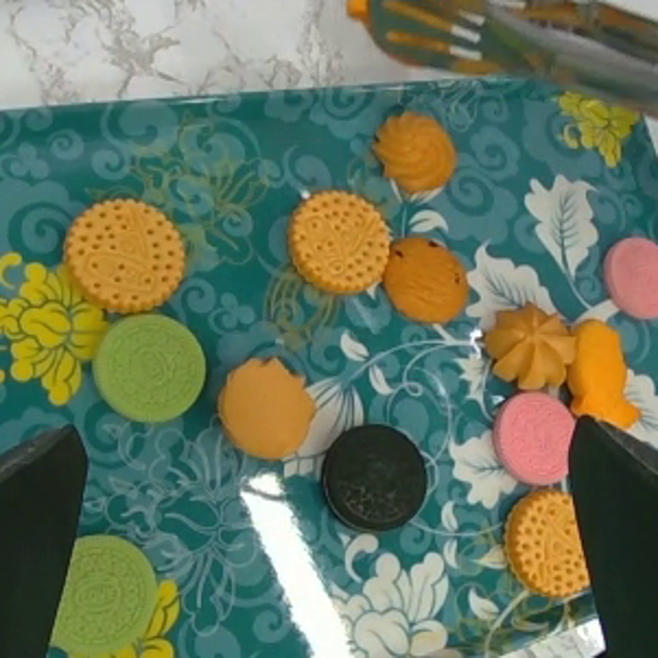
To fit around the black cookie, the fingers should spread 5 cm.
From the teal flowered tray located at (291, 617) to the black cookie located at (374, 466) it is 7 cm.
